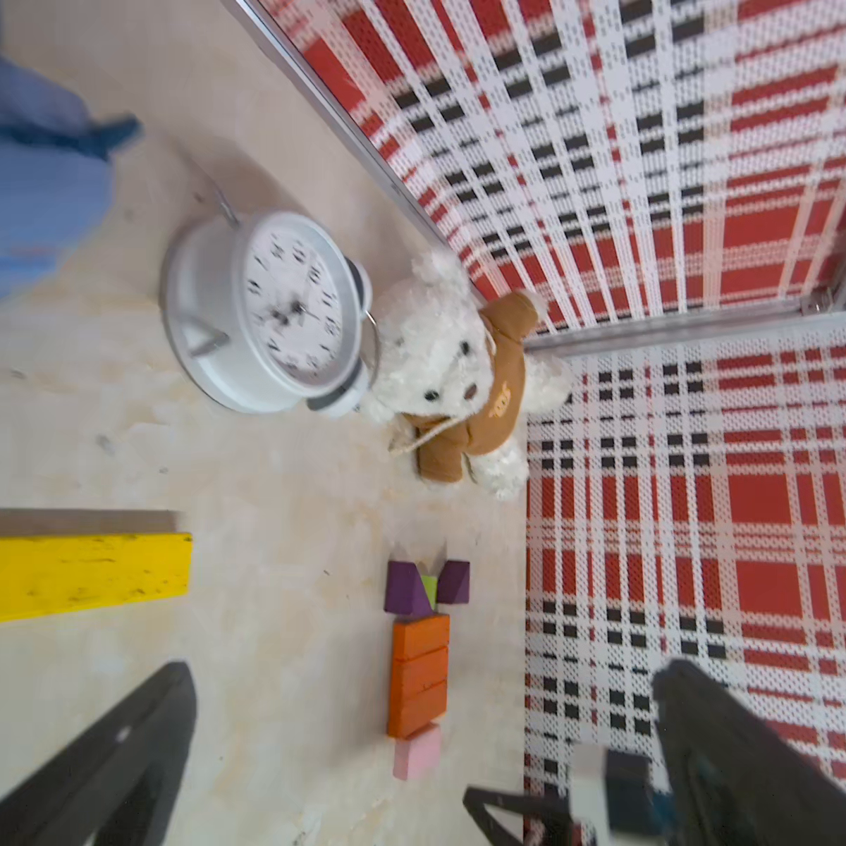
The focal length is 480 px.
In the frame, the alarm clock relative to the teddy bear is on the left.
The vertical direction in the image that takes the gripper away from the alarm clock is down.
